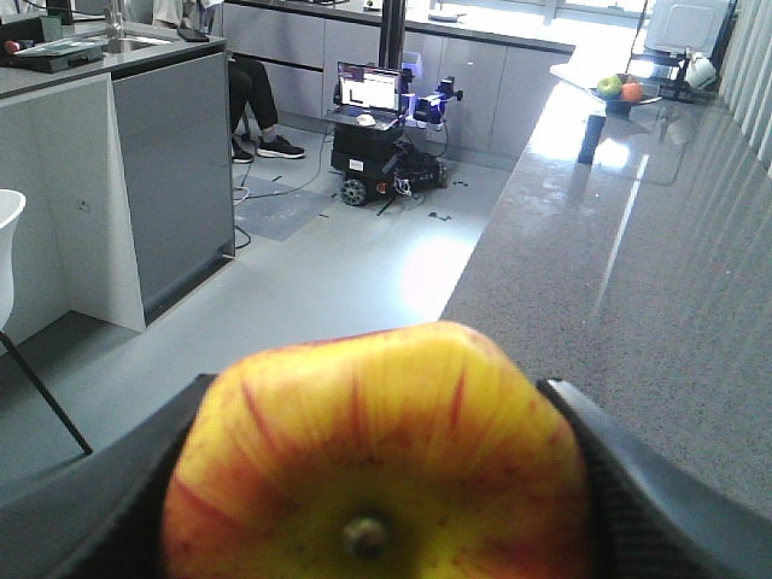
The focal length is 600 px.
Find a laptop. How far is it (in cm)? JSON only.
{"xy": [368, 89], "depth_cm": 317.1}
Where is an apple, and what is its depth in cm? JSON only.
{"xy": [398, 452], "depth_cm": 8.4}
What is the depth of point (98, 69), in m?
1.691
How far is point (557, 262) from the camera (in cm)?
111.5
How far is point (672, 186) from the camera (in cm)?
152.7
